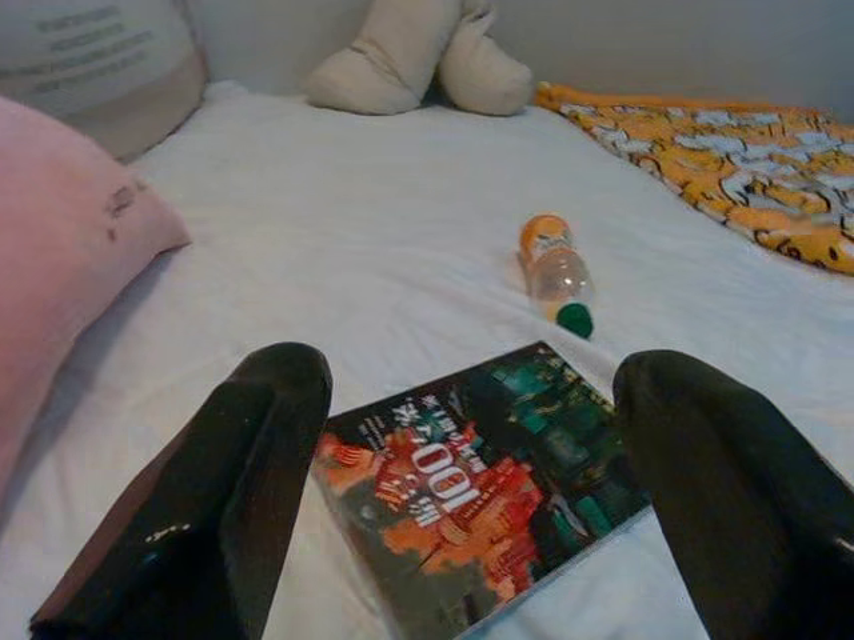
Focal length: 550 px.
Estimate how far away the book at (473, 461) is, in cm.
36.3
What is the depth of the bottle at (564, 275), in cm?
55.0
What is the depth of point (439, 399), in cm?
38.4
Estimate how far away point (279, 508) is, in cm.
7.7
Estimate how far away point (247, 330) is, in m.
0.461
